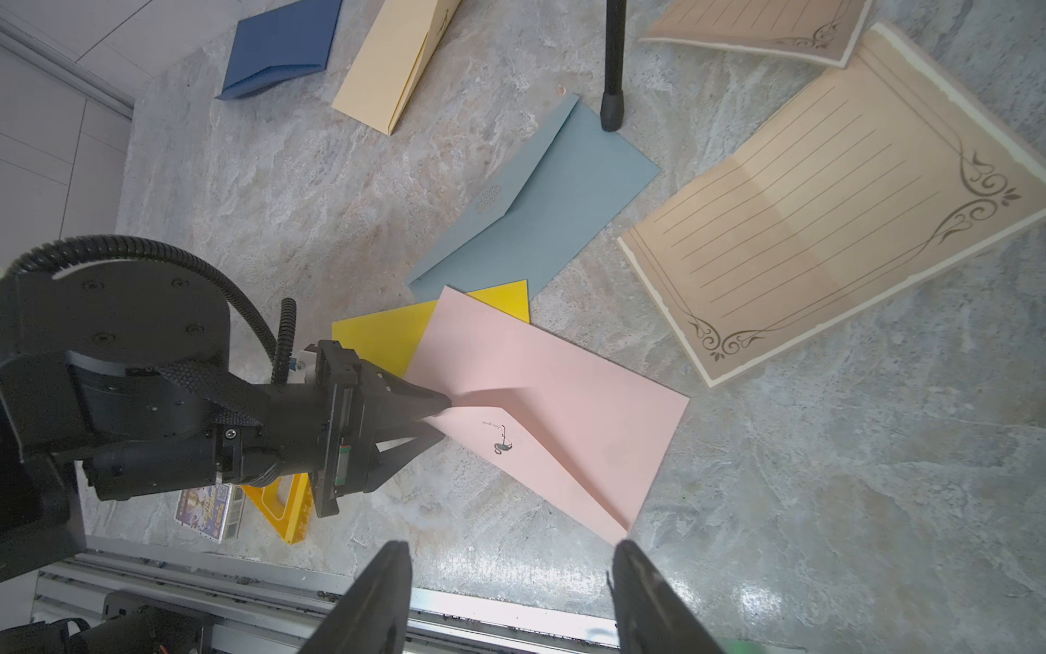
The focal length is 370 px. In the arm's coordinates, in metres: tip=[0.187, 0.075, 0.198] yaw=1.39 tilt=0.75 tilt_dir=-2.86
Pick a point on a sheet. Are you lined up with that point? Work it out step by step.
Sheet: pixel (880, 180)
Spot straight below the gripper: (607, 470)
Offset right in the picture: about 0.176 m
Offset up in the picture: about 0.176 m
Picture right, in the arm's axes = (cos(yaw), sin(yaw)) = (cos(1.39), sin(1.39)) = (0.180, 0.984)
Picture up, in the arm's axes = (-sin(yaw), cos(yaw)) = (-0.984, 0.180)
Move = offset right * picture right + offset up * picture up = 0.176 * (0.180, 0.984) + 0.176 * (-0.984, 0.180) = (-0.142, 0.205) m
Goal = tip + move = (0.187, 0.075) + (-0.142, 0.205) = (0.045, 0.280) m
Distance to move = sqrt((-0.142)^2 + 0.205^2) = 0.249 m
Lined up (within 0.02 m)? 0.249 >= 0.02, so no
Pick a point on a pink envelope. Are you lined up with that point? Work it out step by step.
Pink envelope: pixel (586, 418)
Spot straight below the gripper: (607, 470)
Offset right in the picture: about -0.014 m
Offset up in the picture: about 0.035 m
Picture right, in the arm's axes = (cos(yaw), sin(yaw)) = (cos(1.39), sin(1.39)) = (0.180, 0.984)
Picture up, in the arm's axes = (-sin(yaw), cos(yaw)) = (-0.984, 0.180)
Move = offset right * picture right + offset up * picture up = -0.014 * (0.180, 0.984) + 0.035 * (-0.984, 0.180) = (-0.037, -0.007) m
Goal = tip + move = (0.187, 0.075) + (-0.037, -0.007) = (0.150, 0.068) m
Distance to move = sqrt((-0.037)^2 + (-0.007)^2) = 0.038 m
Lined up (within 0.02 m)? 0.038 >= 0.02, so no
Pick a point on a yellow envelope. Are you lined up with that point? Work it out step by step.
Yellow envelope: pixel (383, 337)
Spot straight below the gripper: (607, 470)
Offset right in the picture: about -0.212 m
Offset up in the picture: about 0.109 m
Picture right, in the arm's axes = (cos(yaw), sin(yaw)) = (cos(1.39), sin(1.39)) = (0.180, 0.984)
Picture up, in the arm's axes = (-sin(yaw), cos(yaw)) = (-0.984, 0.180)
Move = offset right * picture right + offset up * picture up = -0.212 * (0.180, 0.984) + 0.109 * (-0.984, 0.180) = (-0.145, -0.189) m
Goal = tip + move = (0.187, 0.075) + (-0.145, -0.189) = (0.042, -0.114) m
Distance to move = sqrt((-0.145)^2 + (-0.189)^2) = 0.238 m
Lined up (within 0.02 m)? 0.238 >= 0.02, so no
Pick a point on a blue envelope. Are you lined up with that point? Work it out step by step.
Blue envelope: pixel (575, 173)
Spot straight below the gripper: (607, 470)
Offset right in the picture: about -0.016 m
Offset up in the picture: about 0.228 m
Picture right, in the arm's axes = (cos(yaw), sin(yaw)) = (cos(1.39), sin(1.39)) = (0.180, 0.984)
Picture up, in the arm's axes = (-sin(yaw), cos(yaw)) = (-0.984, 0.180)
Move = offset right * picture right + offset up * picture up = -0.016 * (0.180, 0.984) + 0.228 * (-0.984, 0.180) = (-0.227, 0.025) m
Goal = tip + move = (0.187, 0.075) + (-0.227, 0.025) = (-0.040, 0.100) m
Distance to move = sqrt((-0.227)^2 + 0.025^2) = 0.228 m
Lined up (within 0.02 m)? 0.228 >= 0.02, so no
